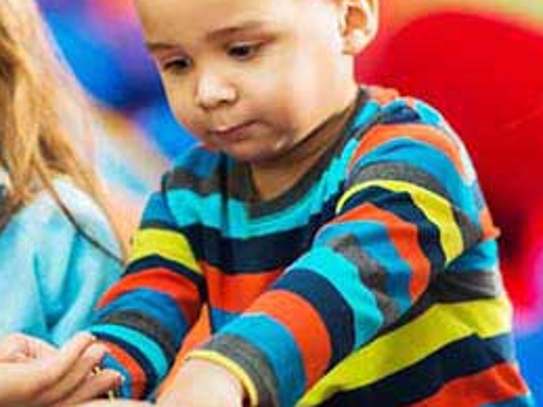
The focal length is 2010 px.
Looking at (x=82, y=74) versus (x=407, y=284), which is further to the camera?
(x=82, y=74)

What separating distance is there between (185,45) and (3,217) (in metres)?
0.26

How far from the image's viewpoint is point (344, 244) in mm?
1564

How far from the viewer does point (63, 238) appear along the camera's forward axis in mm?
1822

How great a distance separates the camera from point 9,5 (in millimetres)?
1852

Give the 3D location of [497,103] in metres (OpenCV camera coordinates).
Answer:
(0.25, -0.11, 2.25)

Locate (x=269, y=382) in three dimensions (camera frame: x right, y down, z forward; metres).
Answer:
(0.00, 0.13, 1.49)

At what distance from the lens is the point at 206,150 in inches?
70.5

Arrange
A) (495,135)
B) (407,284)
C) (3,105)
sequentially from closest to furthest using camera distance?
(407,284) → (3,105) → (495,135)

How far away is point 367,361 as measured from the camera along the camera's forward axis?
1685 millimetres

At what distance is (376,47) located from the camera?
2.30m

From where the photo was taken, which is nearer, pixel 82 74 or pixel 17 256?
pixel 17 256

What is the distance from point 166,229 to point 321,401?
21 centimetres

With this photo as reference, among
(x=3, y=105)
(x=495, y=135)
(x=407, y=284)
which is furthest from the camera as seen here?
(x=495, y=135)

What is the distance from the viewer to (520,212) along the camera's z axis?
2.25 m

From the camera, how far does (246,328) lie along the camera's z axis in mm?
1511

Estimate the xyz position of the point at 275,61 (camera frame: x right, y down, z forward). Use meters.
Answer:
(0.00, -0.12, 1.67)

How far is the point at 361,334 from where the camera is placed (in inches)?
61.2

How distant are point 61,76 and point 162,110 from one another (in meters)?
0.46

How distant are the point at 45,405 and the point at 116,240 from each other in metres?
0.33

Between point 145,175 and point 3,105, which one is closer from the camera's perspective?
point 3,105

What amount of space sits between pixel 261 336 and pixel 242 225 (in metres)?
0.25

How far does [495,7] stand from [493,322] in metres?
0.62
